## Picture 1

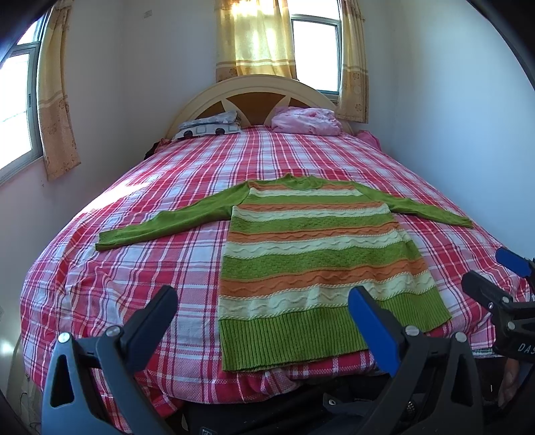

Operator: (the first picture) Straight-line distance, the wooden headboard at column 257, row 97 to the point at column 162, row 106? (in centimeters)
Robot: 89.5 cm
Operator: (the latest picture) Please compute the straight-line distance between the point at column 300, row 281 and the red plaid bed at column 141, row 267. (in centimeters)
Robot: 27.5 cm
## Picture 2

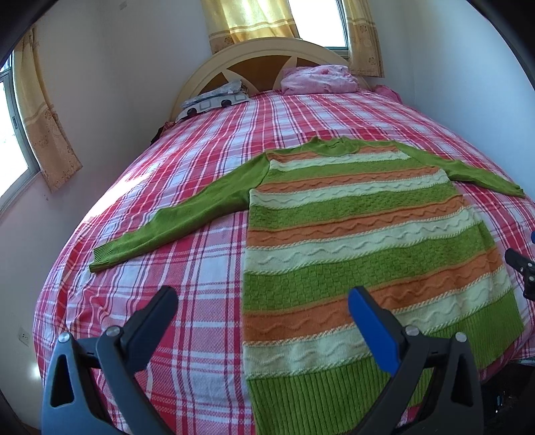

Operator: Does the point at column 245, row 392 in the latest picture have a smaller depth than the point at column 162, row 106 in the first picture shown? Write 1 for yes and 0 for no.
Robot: 1
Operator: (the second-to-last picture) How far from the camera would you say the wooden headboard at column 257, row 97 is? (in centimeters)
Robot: 149.9 cm
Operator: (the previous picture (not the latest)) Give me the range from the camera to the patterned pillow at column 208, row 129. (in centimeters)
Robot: 139.4 cm
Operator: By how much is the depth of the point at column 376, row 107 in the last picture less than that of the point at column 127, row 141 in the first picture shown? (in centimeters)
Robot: 86.5 cm
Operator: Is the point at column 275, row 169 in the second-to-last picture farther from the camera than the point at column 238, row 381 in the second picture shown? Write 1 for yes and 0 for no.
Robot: 1
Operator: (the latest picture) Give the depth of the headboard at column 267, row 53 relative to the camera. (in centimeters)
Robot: 114.2 cm
